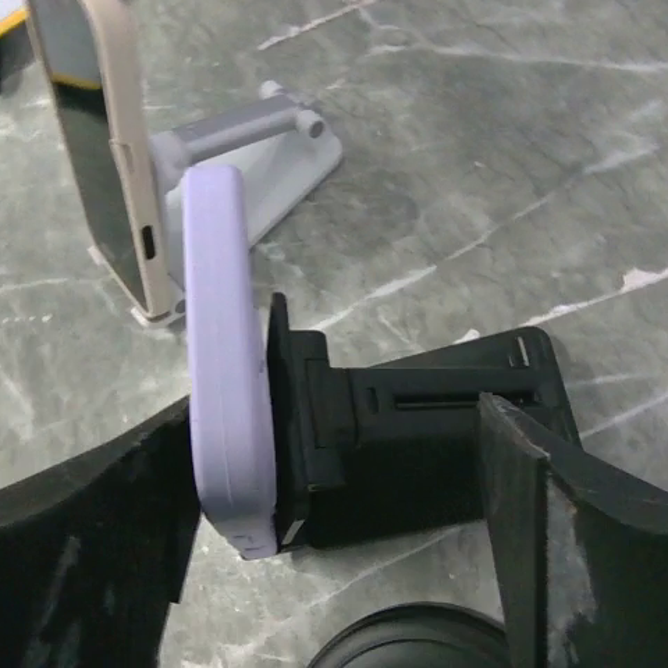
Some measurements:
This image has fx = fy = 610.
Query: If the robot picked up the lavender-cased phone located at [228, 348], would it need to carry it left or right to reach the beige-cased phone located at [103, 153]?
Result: left
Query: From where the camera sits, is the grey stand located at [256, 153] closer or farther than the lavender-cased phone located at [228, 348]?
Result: farther
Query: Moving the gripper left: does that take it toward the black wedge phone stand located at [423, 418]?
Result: No
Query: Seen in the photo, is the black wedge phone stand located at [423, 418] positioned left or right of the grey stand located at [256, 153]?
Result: right
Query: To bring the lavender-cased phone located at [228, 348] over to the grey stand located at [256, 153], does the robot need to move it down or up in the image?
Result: up
